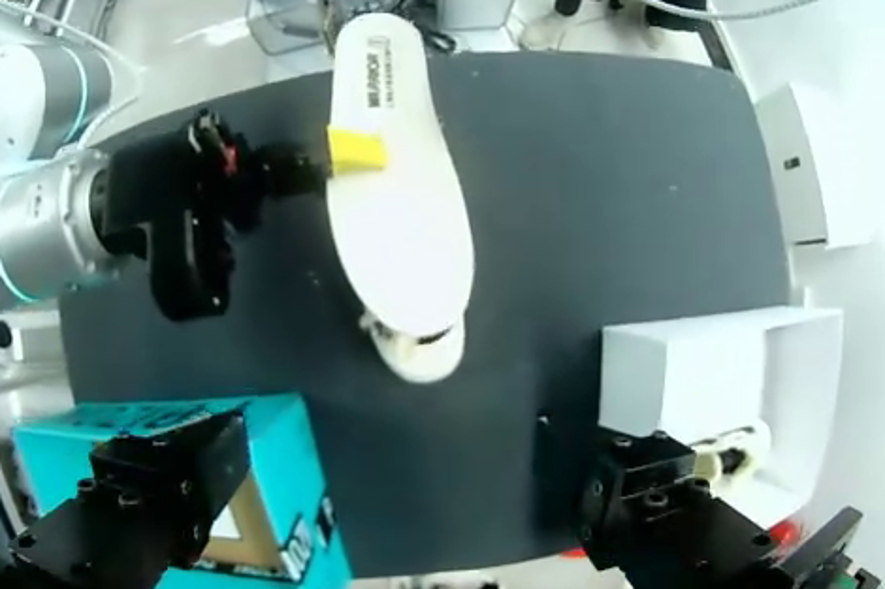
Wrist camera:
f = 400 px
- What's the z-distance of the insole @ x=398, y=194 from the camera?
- 239 mm or so.
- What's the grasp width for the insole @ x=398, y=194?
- roughly 81 mm
